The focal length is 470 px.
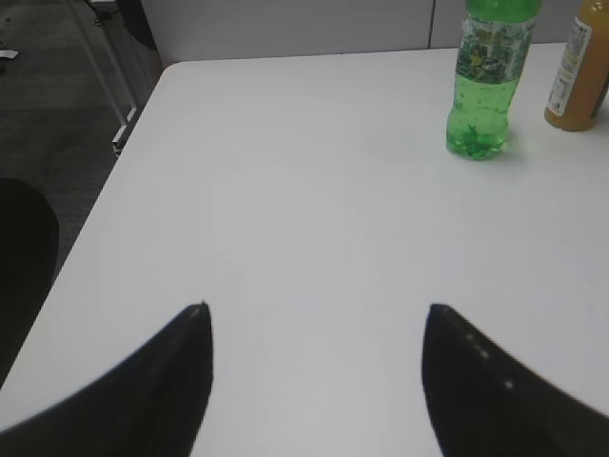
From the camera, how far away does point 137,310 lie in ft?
1.186

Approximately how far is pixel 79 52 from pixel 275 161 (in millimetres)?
2015

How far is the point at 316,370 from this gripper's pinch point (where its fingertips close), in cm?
21.6

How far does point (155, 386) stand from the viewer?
8.3cm

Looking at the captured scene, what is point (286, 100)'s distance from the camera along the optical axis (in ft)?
1.820

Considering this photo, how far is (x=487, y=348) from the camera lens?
0.094m

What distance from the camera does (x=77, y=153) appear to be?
160.3 cm

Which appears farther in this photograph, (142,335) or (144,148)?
(144,148)

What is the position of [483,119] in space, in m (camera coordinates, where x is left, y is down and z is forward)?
(-0.161, -0.088, 0.429)

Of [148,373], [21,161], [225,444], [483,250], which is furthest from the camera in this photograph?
[21,161]

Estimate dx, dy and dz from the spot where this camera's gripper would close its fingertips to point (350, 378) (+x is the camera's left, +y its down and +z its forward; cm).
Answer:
(-2.7, 7.8, 19.8)

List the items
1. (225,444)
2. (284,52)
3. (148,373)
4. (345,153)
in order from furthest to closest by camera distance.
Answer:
(284,52)
(345,153)
(225,444)
(148,373)

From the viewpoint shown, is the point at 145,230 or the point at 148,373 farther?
the point at 145,230

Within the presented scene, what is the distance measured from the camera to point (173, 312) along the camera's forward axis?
0.359 m

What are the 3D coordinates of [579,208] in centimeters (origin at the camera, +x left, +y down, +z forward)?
(-24.0, -0.6, 41.6)

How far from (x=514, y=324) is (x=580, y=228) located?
0.122 m

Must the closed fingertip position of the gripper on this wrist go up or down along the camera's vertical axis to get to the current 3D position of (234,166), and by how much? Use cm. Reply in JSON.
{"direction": "up", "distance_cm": 8.3}

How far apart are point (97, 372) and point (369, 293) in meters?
0.204

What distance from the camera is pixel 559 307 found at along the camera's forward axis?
13.75 inches

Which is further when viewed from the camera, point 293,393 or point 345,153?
point 345,153

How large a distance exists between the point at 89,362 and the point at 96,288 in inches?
2.56

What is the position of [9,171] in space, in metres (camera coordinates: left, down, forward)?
(0.977, -0.143, 1.548)

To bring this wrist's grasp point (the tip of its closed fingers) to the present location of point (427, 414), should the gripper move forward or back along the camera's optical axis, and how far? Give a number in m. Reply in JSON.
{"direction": "forward", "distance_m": 0.180}

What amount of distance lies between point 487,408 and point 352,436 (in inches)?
9.28

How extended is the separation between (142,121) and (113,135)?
1.252 meters

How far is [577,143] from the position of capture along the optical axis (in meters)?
0.478

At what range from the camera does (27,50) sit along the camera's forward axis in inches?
84.26
